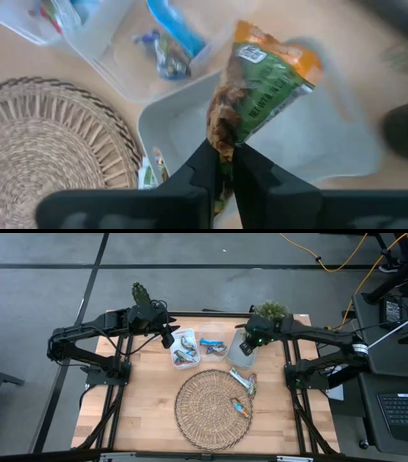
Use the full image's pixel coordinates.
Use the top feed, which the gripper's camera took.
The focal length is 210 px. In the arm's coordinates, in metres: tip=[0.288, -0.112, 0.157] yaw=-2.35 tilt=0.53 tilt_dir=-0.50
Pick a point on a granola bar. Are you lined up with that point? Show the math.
Granola bar: pixel (261, 83)
Going straight down, the gripper lands at: (223, 149)
Offset right in the picture ≈ 0.018 m
Offset up in the picture ≈ 0.026 m
Picture right, in the arm's axes = (cos(yaw), sin(yaw)) = (cos(-2.35), sin(-2.35)) = (-0.703, -0.711)
Picture up, in the arm's axes = (-sin(yaw), cos(yaw)) = (0.711, -0.703)
Move = offset right × picture right + offset up × picture up = 0.018 × (-0.703, -0.711) + 0.026 × (0.711, -0.703) = (0.006, -0.031) m
New position = tip + move = (0.288, -0.112) + (0.006, -0.031) = (0.294, -0.143) m
Distance to move = √(0.006² + (-0.031)²) = 0.032 m
Lined up (within 0.02 m)? 0.032 ≥ 0.02, so no
